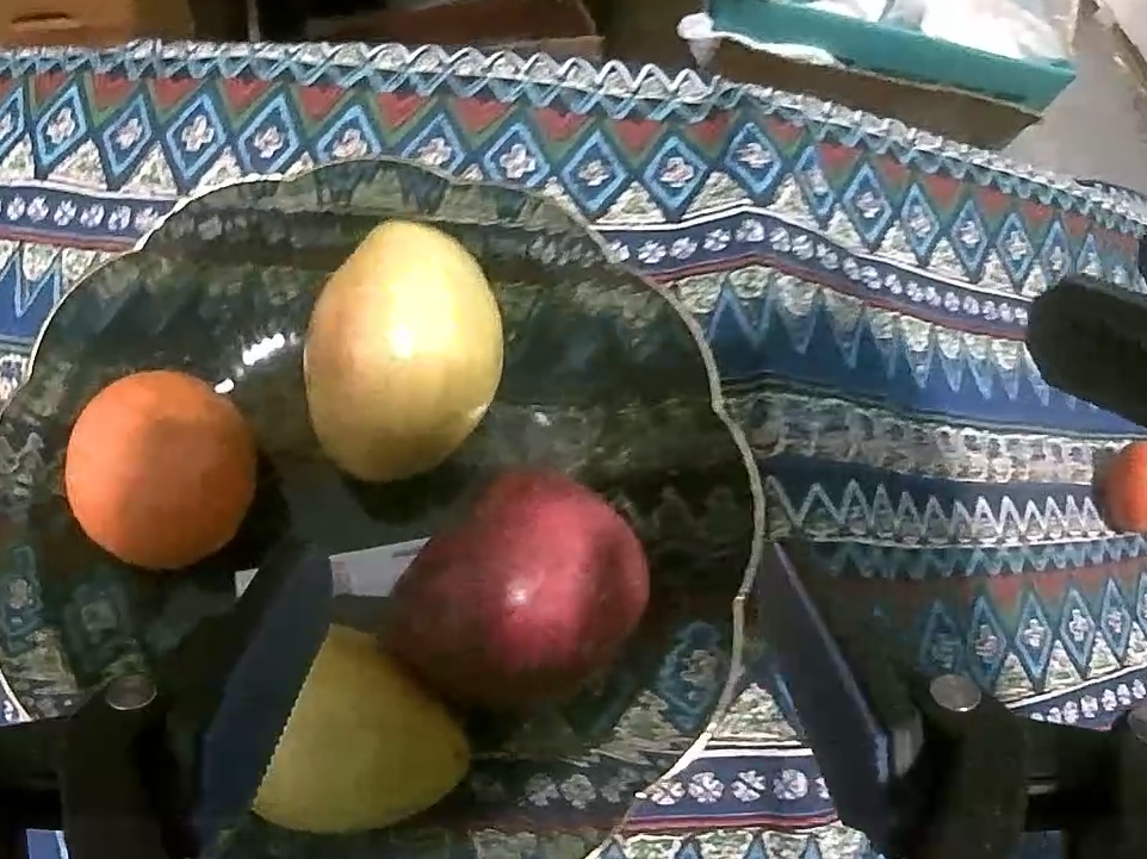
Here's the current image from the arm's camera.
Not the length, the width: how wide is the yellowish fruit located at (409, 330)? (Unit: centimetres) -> 6.1
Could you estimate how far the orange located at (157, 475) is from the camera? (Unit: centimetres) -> 19.2
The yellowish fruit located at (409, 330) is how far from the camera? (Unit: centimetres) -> 20.9
